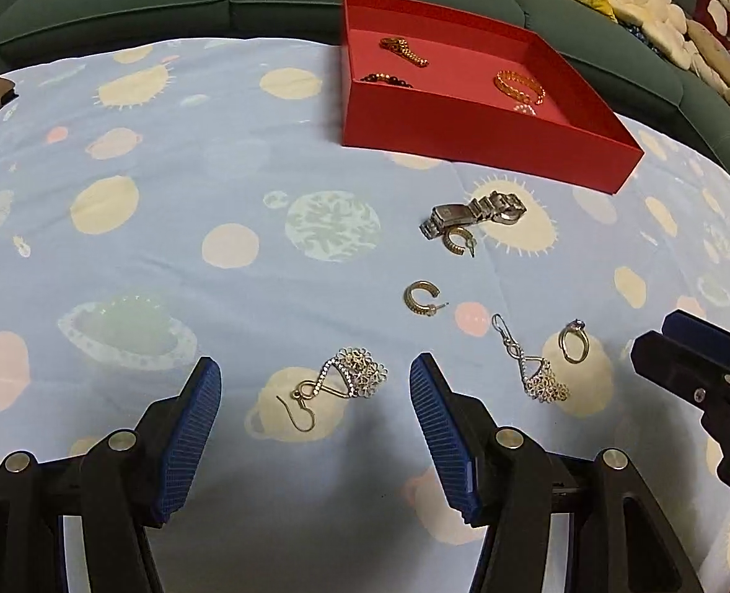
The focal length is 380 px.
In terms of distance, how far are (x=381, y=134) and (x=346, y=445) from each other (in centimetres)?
18.0

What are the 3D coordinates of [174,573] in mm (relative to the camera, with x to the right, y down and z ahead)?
(-66, 106, 103)

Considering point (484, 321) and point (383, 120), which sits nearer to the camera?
point (484, 321)

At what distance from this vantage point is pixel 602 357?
187 millimetres

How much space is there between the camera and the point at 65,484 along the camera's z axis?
59 millimetres

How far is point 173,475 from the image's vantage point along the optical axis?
0.230ft

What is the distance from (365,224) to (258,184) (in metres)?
0.066

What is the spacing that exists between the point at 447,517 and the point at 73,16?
1.093 metres

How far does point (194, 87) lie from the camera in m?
0.251

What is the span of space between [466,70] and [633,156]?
0.195 meters

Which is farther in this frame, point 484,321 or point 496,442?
point 484,321

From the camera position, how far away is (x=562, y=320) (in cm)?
19.5

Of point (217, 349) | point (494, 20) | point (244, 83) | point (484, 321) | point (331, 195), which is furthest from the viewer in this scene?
point (494, 20)

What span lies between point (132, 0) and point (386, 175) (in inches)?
32.96

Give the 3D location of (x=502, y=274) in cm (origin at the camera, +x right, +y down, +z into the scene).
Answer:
(7.7, -1.1, 20.4)

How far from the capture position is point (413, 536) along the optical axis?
130 mm

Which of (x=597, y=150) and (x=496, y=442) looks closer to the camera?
(x=496, y=442)

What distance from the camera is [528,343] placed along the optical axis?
18.4cm

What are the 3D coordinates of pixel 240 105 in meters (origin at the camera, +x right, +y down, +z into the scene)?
(-0.089, -0.139, 0.245)

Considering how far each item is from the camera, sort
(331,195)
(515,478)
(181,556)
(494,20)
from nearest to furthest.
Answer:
(515,478) → (181,556) → (331,195) → (494,20)

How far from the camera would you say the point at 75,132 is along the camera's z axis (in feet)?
0.681

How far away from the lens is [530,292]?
7.91 inches

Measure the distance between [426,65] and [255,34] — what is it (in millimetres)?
618
